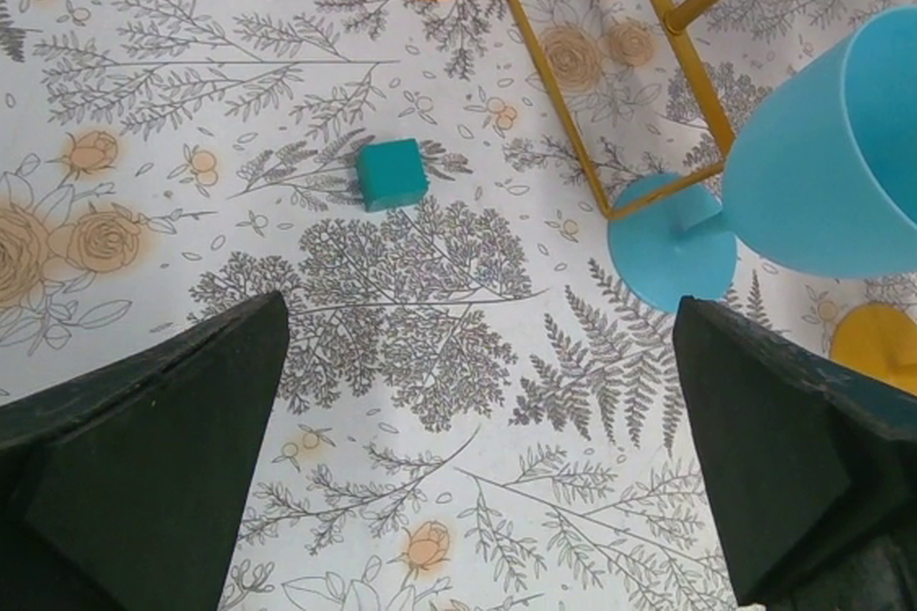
Operator: The small teal cube is to the right of the end effector, true?
Robot: No
Operator: How far ahead of your fingertips is the cloth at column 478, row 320, counting only the way the gripper faces? A rough figure will do. Spell it out.
Robot: Ten centimetres
Operator: How far is it, along the gripper's heading, from the fingertips to the small teal cube? A rough figure will do. Spell it out.
Robot: Thirteen centimetres
